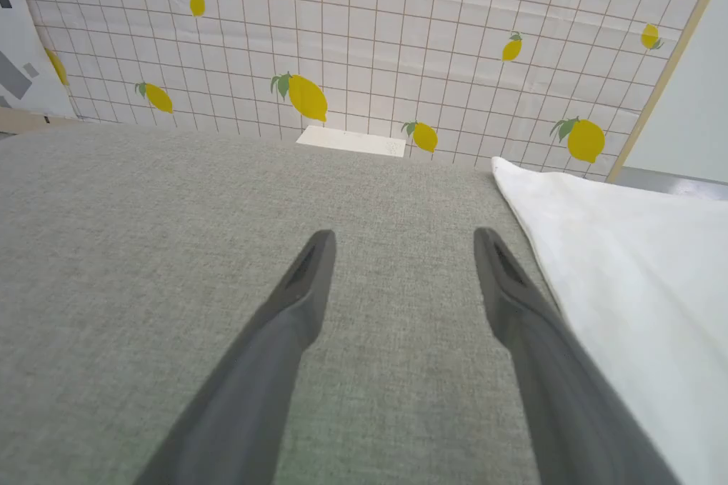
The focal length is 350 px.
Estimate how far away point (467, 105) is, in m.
0.697
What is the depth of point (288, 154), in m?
0.245
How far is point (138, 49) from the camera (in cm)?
69.7
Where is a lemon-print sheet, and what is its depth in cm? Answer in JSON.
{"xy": [364, 49], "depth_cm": 65.6}
